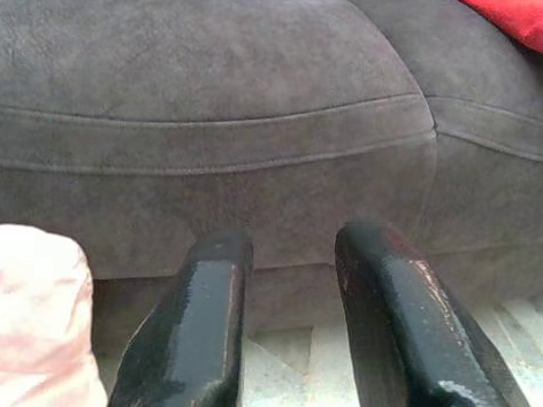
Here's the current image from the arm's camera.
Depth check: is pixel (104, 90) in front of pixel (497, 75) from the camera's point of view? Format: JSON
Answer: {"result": true}
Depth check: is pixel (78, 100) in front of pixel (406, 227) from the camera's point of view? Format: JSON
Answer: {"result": true}
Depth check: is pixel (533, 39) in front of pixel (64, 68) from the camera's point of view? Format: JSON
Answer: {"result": false}
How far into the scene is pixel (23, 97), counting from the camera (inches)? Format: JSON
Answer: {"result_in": 12.6}
